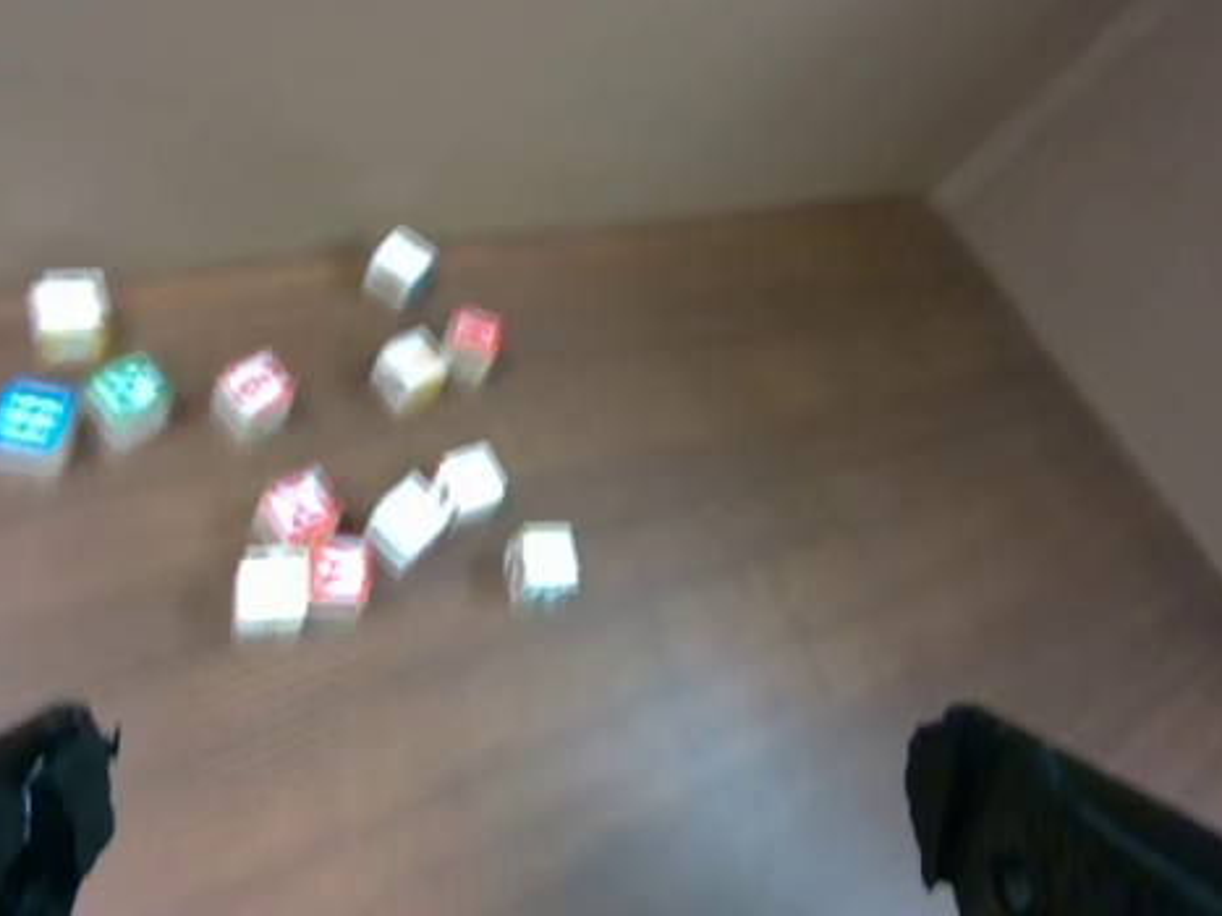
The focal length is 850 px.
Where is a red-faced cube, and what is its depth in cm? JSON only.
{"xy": [474, 325], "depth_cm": 52.0}
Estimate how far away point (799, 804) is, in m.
0.47
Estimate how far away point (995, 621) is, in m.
0.60
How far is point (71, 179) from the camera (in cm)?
41.8
